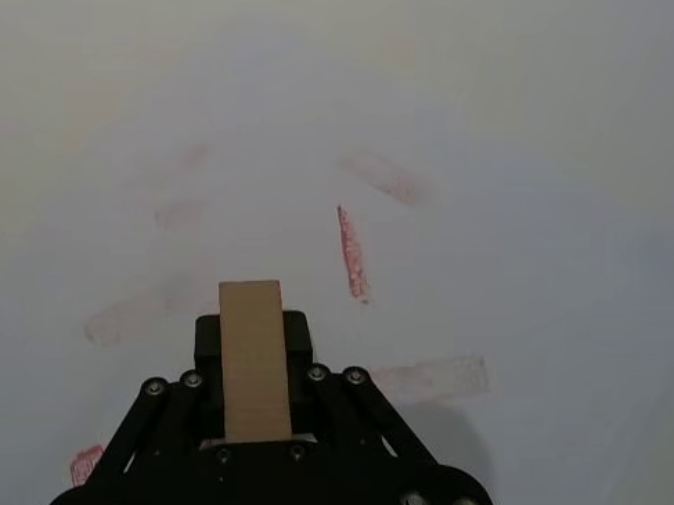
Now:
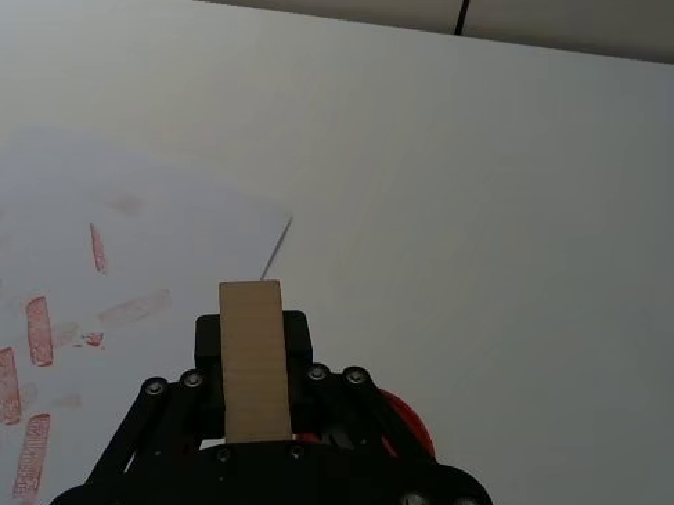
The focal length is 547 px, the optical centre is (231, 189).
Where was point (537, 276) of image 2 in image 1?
out of view
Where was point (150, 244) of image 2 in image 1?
[442, 267]
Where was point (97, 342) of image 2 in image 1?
hidden
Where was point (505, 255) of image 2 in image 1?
out of view
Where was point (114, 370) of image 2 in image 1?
hidden
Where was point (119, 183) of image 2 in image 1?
[386, 152]
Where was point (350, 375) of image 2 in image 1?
on the gripper
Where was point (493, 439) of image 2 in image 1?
out of view
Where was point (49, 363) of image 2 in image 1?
hidden
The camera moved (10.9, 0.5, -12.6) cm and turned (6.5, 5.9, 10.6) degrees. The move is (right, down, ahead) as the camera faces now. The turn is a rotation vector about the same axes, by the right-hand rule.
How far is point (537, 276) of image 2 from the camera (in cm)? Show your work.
Same point in image 1: out of view, so can't triangulate
Estimated depth ≈ 28.3 cm
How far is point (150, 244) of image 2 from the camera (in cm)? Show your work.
Same point in image 1: (442, 267)
Lens distortion: small
Corrected for the turn = (442, 267) rotated by (-6.5, -5.9, -10.6) degrees = (399, 293)
Shift in x = 399 - 150 = 249 px
Pixels from centre = 399 - 231 = 168 px
Depth = (focal length × move right - pixels from centre × move ahead) / shift = (547 × 10.9 - 168 × (-12.6)) / 249 = (5962.3 - (-2116.8)) / 249 = 8079.1 / 249 = 32.4 cm
